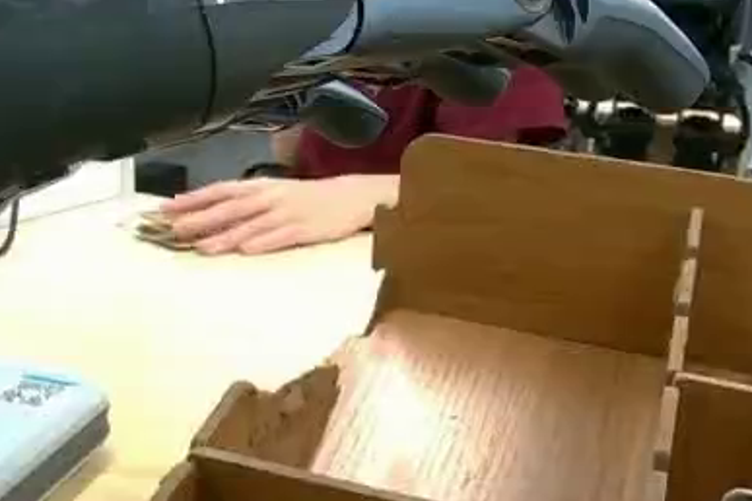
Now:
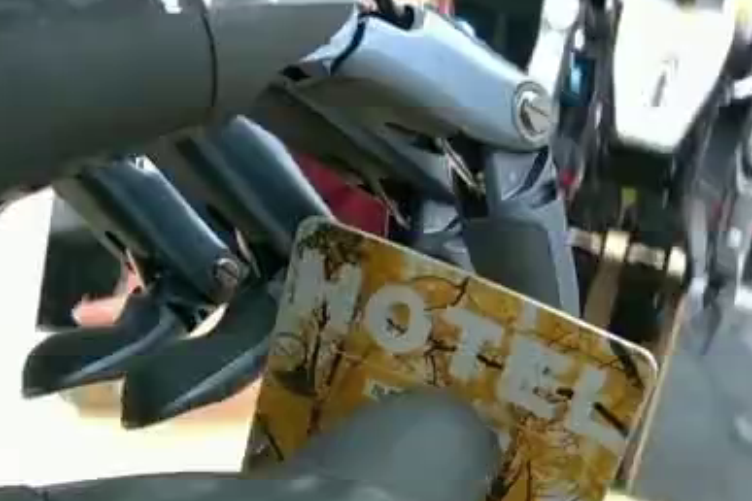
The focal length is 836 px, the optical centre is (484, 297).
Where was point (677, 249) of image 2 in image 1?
[730, 106]
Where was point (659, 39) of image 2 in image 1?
out of view
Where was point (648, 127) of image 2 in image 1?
out of view
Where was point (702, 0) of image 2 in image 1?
out of view
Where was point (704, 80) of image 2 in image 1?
out of view
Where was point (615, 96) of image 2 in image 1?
out of view
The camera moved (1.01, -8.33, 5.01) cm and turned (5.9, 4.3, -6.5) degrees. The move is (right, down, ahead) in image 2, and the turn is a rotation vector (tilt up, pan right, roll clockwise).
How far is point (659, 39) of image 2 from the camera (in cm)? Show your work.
In image 1: out of view, so can't triangulate
Depth ≈ 190.9 cm
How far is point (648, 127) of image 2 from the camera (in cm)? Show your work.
In image 1: out of view, so can't triangulate
Depth ≈ 194.0 cm
